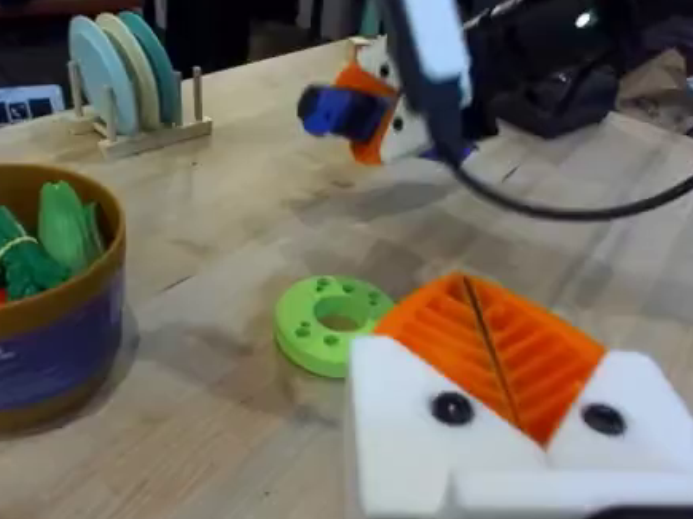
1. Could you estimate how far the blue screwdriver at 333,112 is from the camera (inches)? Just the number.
17.6
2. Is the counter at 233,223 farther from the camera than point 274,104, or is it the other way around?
point 274,104
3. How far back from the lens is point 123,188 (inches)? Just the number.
20.9
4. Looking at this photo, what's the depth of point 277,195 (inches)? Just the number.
22.0
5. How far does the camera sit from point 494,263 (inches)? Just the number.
20.3
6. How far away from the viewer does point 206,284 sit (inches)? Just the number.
17.2
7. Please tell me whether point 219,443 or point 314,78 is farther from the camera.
point 314,78
